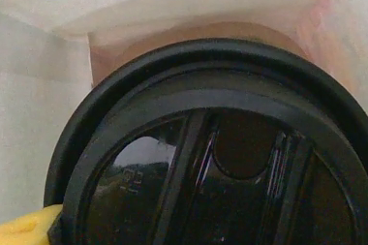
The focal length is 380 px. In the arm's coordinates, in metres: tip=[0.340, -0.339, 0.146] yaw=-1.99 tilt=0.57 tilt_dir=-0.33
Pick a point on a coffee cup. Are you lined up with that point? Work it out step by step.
Coffee cup: pixel (220, 174)
Where the gripper would land: (222, 227)
Error right in the picture ≈ 0.001 m
Error up in the picture ≈ 0.015 m
Picture right, in the arm's axes = (cos(yaw), sin(yaw)) = (cos(-1.99), sin(-1.99)) = (-0.407, -0.913)
Picture up, in the arm's axes = (-sin(yaw), cos(yaw)) = (0.913, -0.407)
Move = error right * picture right + error up * picture up = 0.001 * (-0.407, -0.913) + 0.015 * (0.913, -0.407) = (0.013, -0.007) m
New position = tip + move = (0.340, -0.339) + (0.013, -0.007) = (0.353, -0.346) m
Length of the move = sqrt(0.013^2 + (-0.007)^2) = 0.015 m
Lined up (within 0.02 m)? 0.015 < 0.02, so yes
